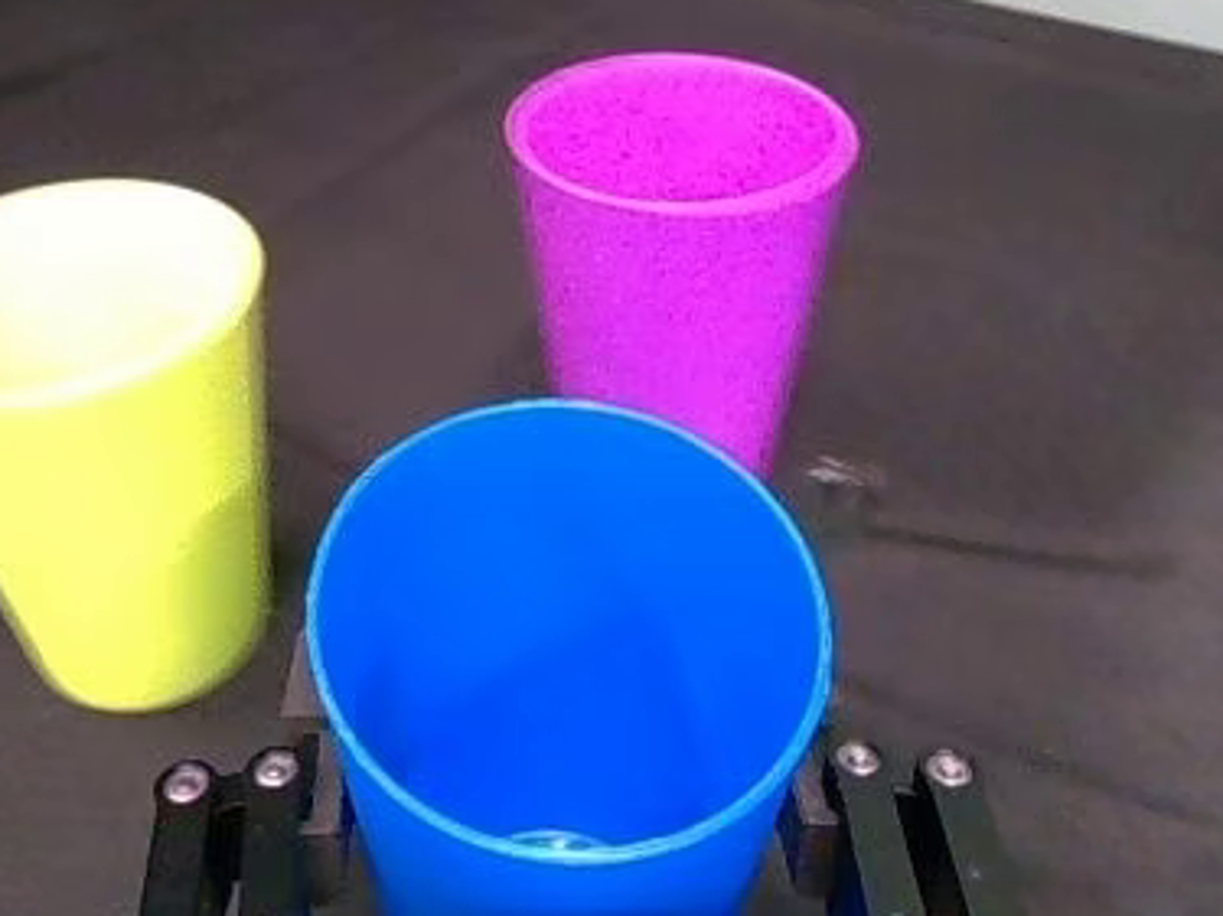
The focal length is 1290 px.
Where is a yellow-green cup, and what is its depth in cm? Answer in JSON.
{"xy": [57, 347], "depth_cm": 23.4}
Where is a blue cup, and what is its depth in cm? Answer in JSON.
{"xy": [572, 617], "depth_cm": 17.9}
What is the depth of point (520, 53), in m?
0.472
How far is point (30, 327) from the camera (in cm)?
23.1
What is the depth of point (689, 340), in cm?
23.6
